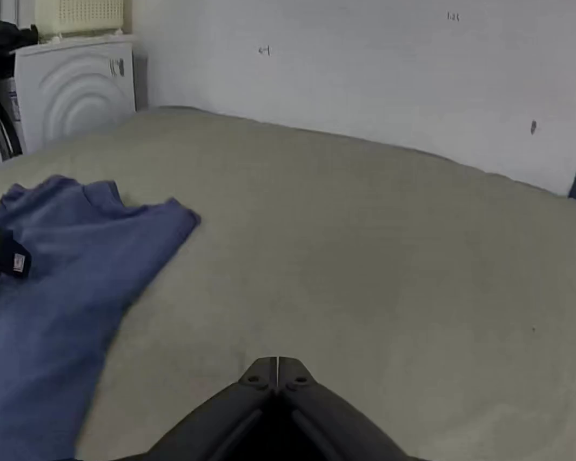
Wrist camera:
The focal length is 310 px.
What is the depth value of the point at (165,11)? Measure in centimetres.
105.7
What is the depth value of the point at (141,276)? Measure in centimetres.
32.0
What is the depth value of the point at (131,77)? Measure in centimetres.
112.1
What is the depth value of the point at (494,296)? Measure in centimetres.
33.7
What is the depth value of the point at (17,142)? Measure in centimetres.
76.3
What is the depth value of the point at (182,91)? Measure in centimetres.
121.4
